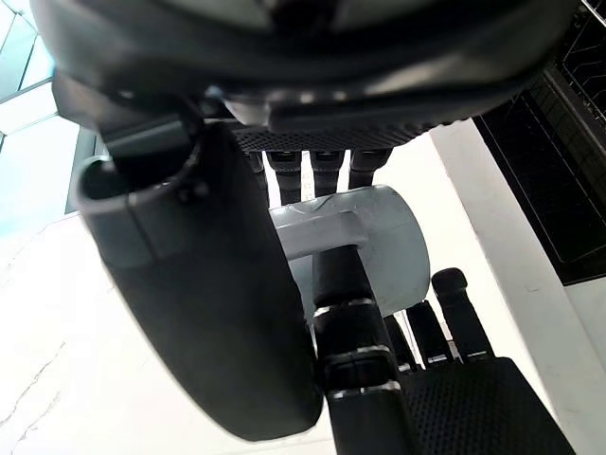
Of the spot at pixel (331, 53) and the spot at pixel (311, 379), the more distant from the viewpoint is the spot at pixel (311, 379).
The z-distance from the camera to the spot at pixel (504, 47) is 48 mm.
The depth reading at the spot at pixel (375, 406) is 81 mm.
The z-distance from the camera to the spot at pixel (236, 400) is 64 mm.
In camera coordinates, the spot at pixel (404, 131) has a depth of 74 mm.
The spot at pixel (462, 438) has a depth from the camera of 118 mm.
